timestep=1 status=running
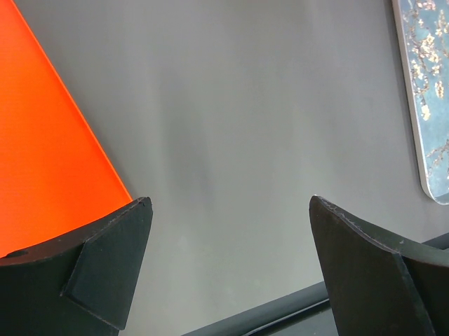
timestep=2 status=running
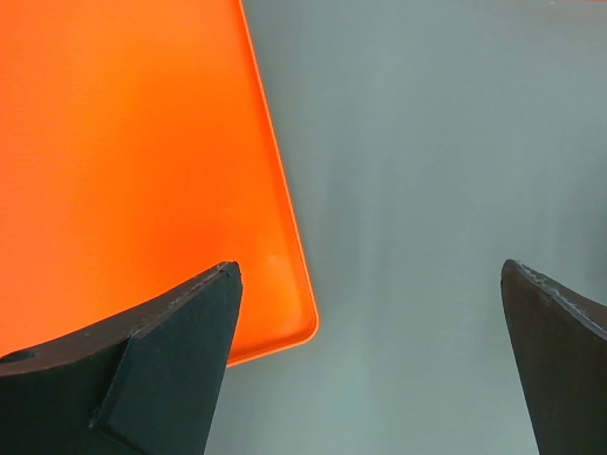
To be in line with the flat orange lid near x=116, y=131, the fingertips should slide 167 millimeters left.
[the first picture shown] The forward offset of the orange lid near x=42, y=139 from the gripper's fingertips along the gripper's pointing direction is 102 millimeters.
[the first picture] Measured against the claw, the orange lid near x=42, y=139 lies left.
